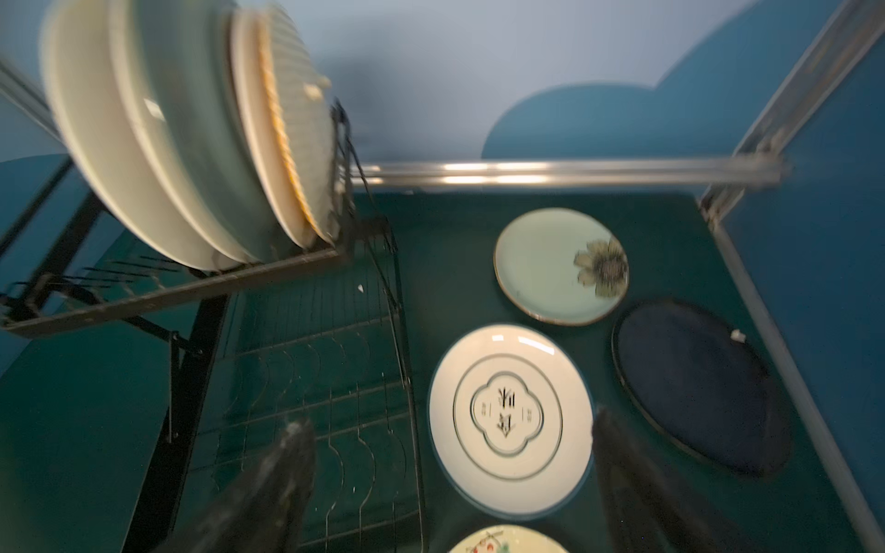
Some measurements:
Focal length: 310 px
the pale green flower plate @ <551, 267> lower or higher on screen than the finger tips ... higher
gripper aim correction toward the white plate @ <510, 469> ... 0.077 metres right, 0.275 metres down
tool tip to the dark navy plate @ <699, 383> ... 0.425 metres
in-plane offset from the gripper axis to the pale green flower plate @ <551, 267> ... 0.172 metres right, 0.148 metres down
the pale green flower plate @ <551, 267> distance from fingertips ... 0.425 metres
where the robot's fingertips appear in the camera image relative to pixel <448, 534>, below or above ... above
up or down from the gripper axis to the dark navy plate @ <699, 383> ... down
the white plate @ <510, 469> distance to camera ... 0.352 metres
